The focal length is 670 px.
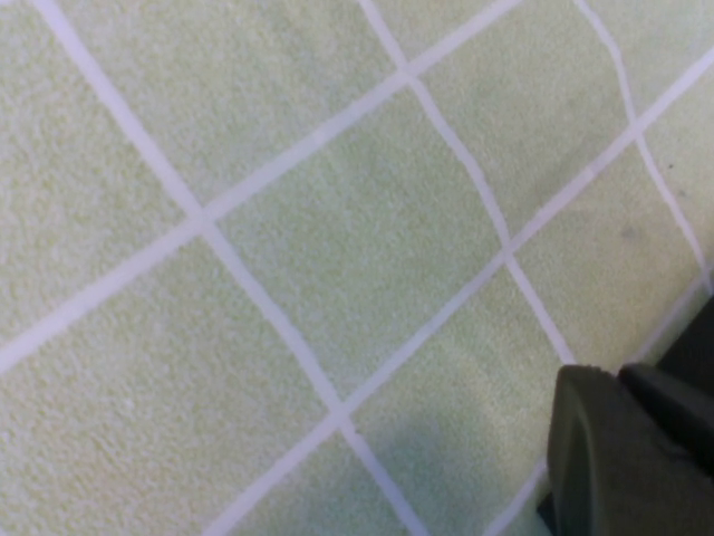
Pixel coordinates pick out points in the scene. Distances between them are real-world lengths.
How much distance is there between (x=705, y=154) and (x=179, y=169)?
12.9 cm

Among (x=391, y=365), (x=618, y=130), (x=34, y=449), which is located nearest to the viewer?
(x=34, y=449)

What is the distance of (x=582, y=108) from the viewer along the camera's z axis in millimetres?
144

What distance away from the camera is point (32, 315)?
9.3 centimetres

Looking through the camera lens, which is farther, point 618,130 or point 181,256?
point 618,130

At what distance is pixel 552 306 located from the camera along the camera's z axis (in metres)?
0.139

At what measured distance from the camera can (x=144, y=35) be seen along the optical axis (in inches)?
4.00

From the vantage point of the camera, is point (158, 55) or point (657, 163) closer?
point (158, 55)

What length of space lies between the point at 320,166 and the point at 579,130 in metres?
0.062

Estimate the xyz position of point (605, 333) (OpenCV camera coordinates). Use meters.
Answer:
(0.054, 0.011, 0.146)

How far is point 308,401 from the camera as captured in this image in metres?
0.112

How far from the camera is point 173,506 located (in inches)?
3.99

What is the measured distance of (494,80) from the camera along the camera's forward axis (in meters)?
0.133

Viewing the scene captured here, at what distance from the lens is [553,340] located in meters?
0.139

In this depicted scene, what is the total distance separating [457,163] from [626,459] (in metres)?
0.065

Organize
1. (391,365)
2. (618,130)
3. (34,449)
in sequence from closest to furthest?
(34,449) → (391,365) → (618,130)

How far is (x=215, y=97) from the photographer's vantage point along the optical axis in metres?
0.106

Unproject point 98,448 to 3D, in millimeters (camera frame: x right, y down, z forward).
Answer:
(-36, 23, 97)

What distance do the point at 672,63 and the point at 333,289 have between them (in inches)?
4.11

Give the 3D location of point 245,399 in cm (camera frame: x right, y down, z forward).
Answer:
(-1.7, 1.8, 10.7)

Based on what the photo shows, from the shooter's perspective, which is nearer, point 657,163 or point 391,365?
point 391,365

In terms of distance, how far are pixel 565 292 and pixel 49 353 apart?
0.098 metres
